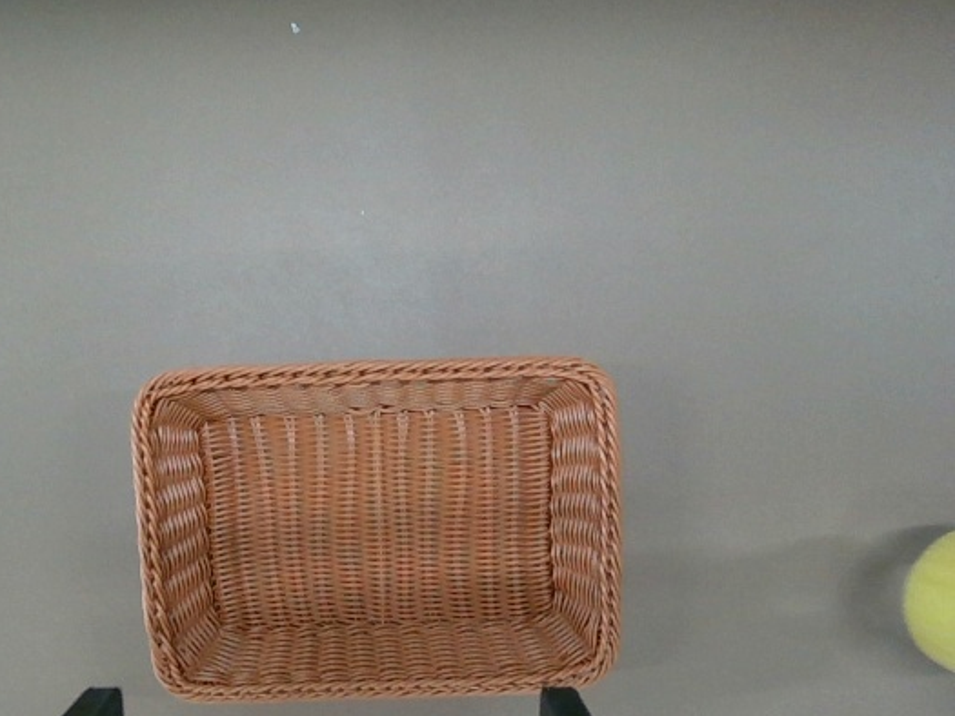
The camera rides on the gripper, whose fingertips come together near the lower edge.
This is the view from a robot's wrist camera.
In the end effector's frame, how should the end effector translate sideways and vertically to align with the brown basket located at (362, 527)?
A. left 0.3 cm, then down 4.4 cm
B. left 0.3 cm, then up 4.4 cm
A.

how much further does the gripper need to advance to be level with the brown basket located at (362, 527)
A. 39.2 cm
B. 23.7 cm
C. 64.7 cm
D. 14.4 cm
A.

